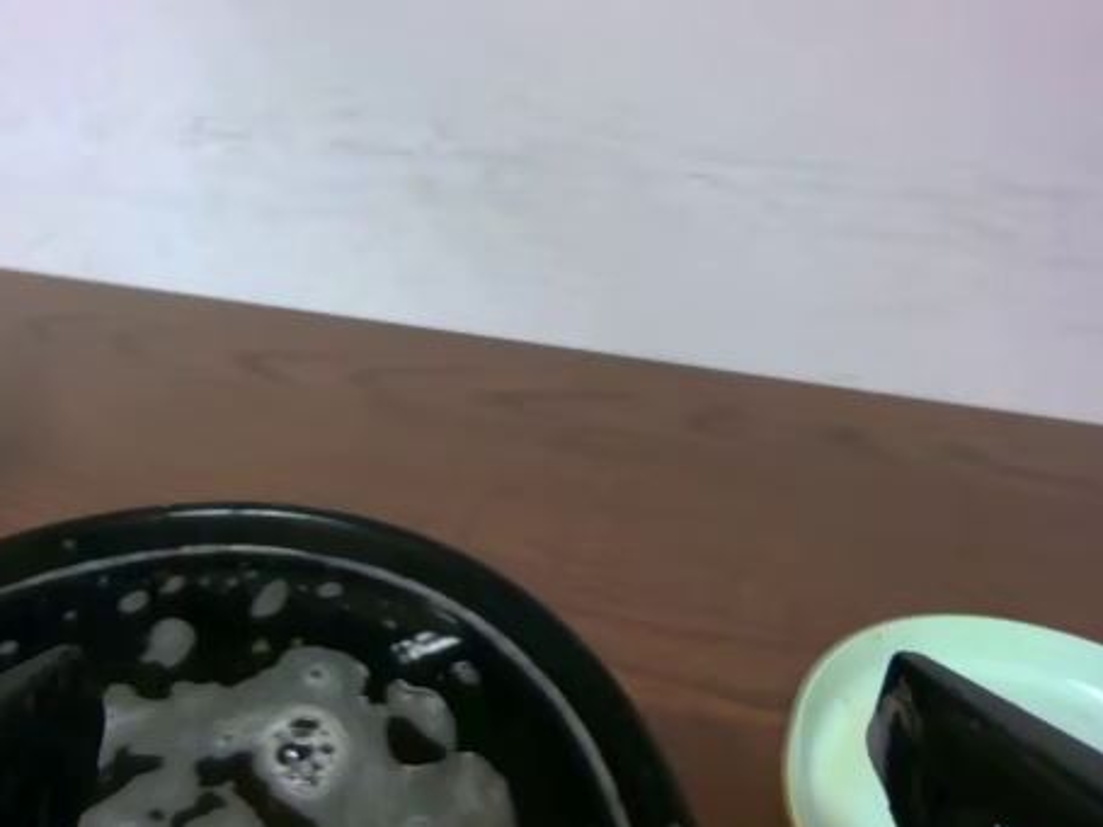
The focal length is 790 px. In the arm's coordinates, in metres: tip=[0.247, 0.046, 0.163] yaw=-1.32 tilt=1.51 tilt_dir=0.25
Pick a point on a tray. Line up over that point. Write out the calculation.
Tray: at (522, 643)
Going straight down, the gripper lands: below the picture
Error right in the picture ≈ 0.017 m
Error up in the picture ≈ 0.174 m
Picture right, in the arm's axes = (cos(yaw), sin(yaw)) = (cos(-1.32), sin(-1.32)) = (0.248, -0.969)
Picture up, in the arm's axes = (-sin(yaw), cos(yaw)) = (0.969, 0.248)
Move = error right × picture right + error up × picture up = 0.017 × (0.248, -0.969) + 0.174 × (0.969, 0.248) = (0.173, 0.027) m
Target = tip + move = (0.247, 0.046) + (0.173, 0.027) = (0.420, 0.073) m
Length of the move = √(0.173² + 0.027²) = 0.175 m
Lined up already (within 0.02 m)? 0.175 ≥ 0.02, so no
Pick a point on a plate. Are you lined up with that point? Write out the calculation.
Plate: at (839, 743)
Going straight down, the gripper lands: below the picture
Error right in the picture ≈ 0.130 m
Error up in the picture ≈ 0.131 m
Picture right, in the arm's axes = (cos(yaw), sin(yaw)) = (cos(-1.32), sin(-1.32)) = (0.248, -0.969)
Picture up, in the arm's axes = (-sin(yaw), cos(yaw)) = (0.969, 0.248)
Move = error right × picture right + error up × picture up = 0.130 × (0.248, -0.969) + 0.131 × (0.969, 0.248) = (0.159, -0.093) m
Target = tip + move = (0.247, 0.046) + (0.159, -0.093) = (0.406, -0.047) m
Length of the move = √(0.159² + (-0.093)²) = 0.184 m
Lined up (within 0.02 m)? 0.184 ≥ 0.02, so no
